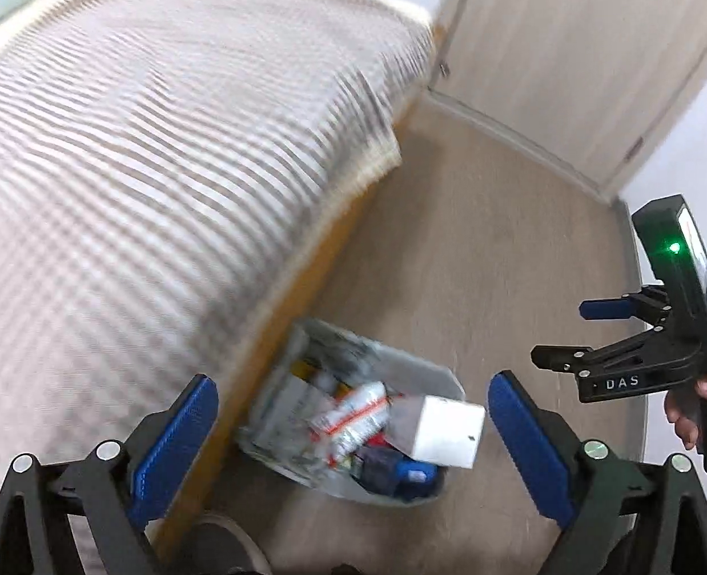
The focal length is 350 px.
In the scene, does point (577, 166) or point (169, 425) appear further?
point (577, 166)

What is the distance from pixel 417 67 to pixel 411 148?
579mm

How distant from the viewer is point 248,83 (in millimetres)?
271

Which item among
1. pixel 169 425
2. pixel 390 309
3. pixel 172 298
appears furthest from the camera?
pixel 390 309

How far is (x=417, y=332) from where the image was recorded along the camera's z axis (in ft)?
2.276

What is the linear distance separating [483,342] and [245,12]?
0.749 m

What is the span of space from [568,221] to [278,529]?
1.174 metres

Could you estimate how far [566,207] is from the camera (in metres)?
1.051

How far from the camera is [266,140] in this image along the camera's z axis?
23.6 centimetres

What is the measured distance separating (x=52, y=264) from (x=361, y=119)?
0.935ft

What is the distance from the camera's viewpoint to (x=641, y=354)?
16.7 cm

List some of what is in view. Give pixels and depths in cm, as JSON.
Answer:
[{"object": "boxy white carton", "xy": [446, 431], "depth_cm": 37.3}, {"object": "crammed grey bin", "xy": [417, 362], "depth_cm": 50.8}]

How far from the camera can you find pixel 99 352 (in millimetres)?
140

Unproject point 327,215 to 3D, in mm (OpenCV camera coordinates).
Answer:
(-22, -61, 295)

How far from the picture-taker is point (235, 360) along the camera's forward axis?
0.225m

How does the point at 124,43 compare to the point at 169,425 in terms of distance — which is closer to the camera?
the point at 169,425

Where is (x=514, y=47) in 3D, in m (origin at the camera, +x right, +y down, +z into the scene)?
(0.546, -0.806, 0.897)

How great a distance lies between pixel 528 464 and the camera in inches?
3.05
